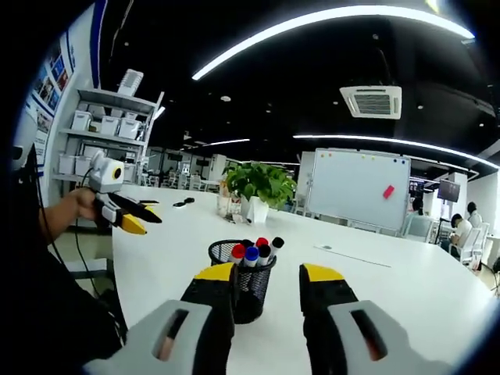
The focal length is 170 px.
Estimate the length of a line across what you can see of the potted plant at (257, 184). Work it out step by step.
Physical size ≈ 26.8 cm
Opposite edges: (242, 165), (276, 207)
Size in the image = √((276 − 242)² + (207 − 165)²) = 54 px
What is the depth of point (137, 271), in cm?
20.7
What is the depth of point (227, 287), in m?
0.07
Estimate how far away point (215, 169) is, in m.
5.49
